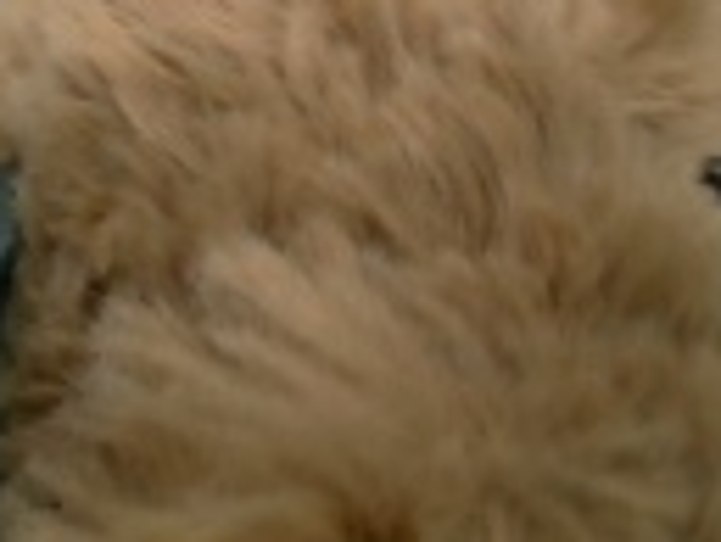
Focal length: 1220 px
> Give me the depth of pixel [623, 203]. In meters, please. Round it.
0.09 m.
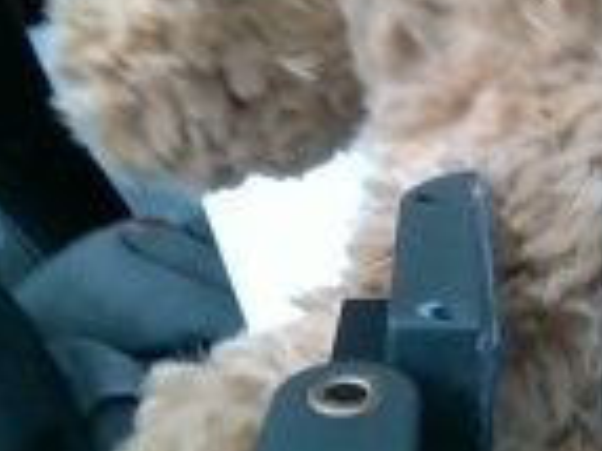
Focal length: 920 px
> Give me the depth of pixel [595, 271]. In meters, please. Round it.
0.10 m.
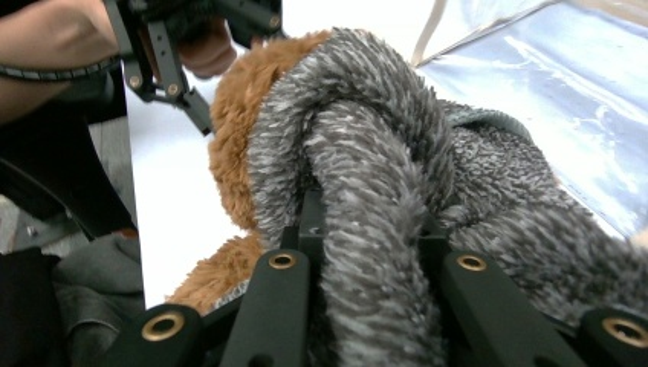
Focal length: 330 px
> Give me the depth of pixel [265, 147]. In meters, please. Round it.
0.09 m.
